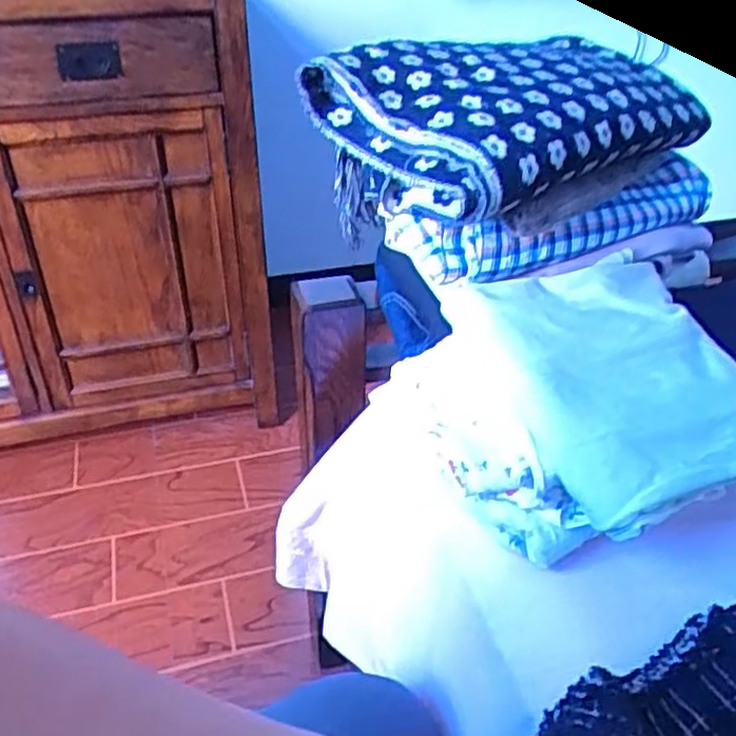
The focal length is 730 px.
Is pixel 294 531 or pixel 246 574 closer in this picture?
pixel 294 531

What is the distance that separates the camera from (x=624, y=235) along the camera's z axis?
24.10 inches

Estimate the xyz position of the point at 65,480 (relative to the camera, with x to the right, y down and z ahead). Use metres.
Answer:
(-0.596, 0.222, 1.446)

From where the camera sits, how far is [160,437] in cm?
153.3

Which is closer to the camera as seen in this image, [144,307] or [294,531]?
[294,531]

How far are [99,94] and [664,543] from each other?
3.527 ft

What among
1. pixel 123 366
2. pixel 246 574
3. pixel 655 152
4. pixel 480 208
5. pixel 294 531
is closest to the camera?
pixel 480 208

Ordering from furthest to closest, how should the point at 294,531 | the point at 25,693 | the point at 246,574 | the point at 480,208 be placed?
the point at 246,574 > the point at 294,531 > the point at 480,208 > the point at 25,693

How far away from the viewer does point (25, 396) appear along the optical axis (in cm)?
140.0

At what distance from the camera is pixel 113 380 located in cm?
141.9

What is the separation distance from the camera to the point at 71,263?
130.1cm

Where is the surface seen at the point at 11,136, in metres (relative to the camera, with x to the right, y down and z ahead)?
(-0.568, -0.368, 1.166)

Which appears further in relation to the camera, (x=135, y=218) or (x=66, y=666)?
(x=135, y=218)

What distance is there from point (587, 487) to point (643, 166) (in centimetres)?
30.9

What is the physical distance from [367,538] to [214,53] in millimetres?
876

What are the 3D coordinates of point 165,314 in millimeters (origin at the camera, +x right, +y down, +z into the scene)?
(-384, -101, 1386)

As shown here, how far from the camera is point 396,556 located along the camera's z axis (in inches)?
31.96

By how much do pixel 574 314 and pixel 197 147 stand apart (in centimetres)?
87.2

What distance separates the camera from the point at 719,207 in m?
1.94

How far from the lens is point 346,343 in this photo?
0.80m

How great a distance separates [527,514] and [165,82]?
3.230 ft

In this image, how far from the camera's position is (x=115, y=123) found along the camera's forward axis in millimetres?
1208

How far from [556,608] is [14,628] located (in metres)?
0.34
